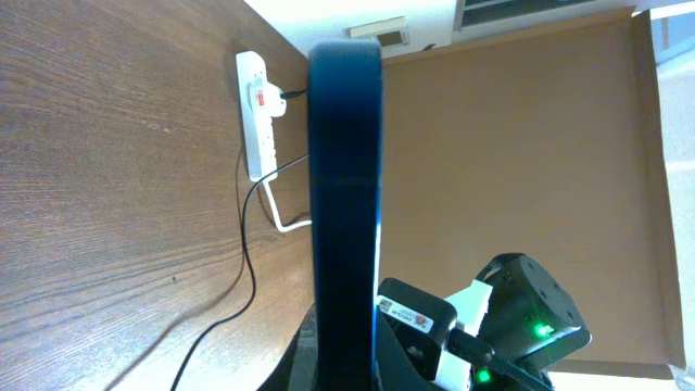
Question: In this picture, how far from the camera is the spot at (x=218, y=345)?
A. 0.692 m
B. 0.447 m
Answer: B

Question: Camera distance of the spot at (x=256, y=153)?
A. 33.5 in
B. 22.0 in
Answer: B

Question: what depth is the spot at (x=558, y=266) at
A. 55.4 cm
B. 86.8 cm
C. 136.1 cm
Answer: B

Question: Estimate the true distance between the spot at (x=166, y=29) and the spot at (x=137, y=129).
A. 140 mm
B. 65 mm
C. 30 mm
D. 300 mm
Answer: A

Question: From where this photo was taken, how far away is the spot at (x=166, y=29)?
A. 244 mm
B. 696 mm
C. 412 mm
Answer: C

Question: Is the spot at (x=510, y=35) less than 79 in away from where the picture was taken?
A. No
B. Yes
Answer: B

